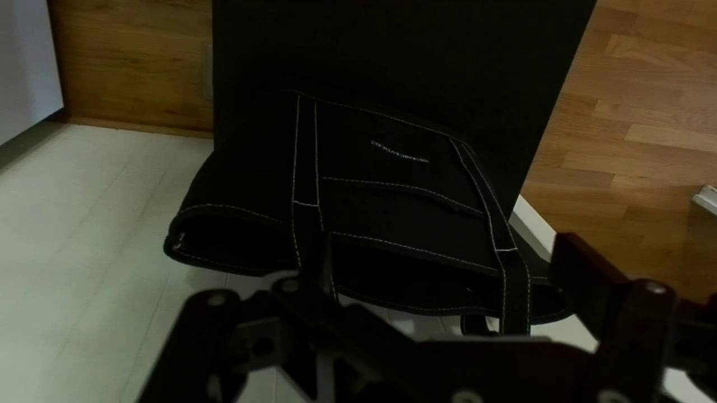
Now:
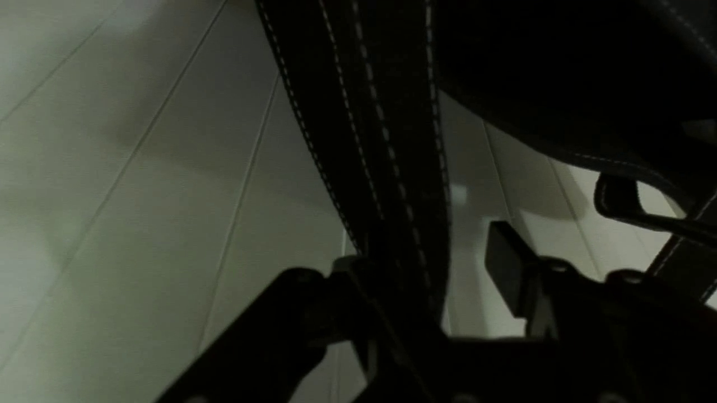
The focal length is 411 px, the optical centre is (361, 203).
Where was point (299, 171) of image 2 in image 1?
hidden
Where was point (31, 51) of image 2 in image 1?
[143, 304]
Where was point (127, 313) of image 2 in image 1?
out of view
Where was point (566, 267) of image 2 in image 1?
on the gripper
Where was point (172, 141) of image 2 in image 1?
hidden
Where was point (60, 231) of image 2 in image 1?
out of view
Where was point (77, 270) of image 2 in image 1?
out of view
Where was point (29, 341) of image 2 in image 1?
out of view
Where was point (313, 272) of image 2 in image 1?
on the gripper
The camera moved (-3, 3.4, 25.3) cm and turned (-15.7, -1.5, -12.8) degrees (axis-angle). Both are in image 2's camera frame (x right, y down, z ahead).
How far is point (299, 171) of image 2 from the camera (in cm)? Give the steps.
Match in image 1: hidden, so can't triangulate
Depth by eye ≈ 34.0 cm
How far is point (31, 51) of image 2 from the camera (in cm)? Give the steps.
Match in image 1: (143, 304)
Lens distortion: small
Without the rotation = (143, 304) rotated by (15.7, 1.5, 12.8) degrees = (155, 142)
Parallax in x = 155 - 31 = 124 px
Pixels from centre = 155 - 361 = -206 px
Depth = (focal length × move right - pixels from centre × move ahead) / parallax = (411 × (-3) - (-206) × 25.3) / 124 = (-1233 - (-5211.8)) / 124 = 3978.8 / 124 = 32.1 cm
